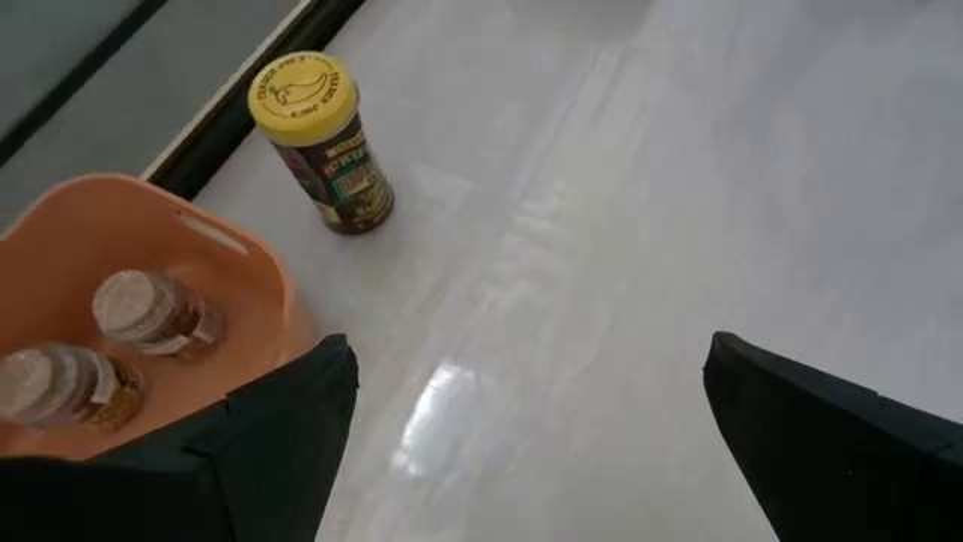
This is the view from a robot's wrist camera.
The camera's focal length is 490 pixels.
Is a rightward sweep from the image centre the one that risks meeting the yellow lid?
no
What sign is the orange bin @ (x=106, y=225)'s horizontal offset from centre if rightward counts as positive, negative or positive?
negative
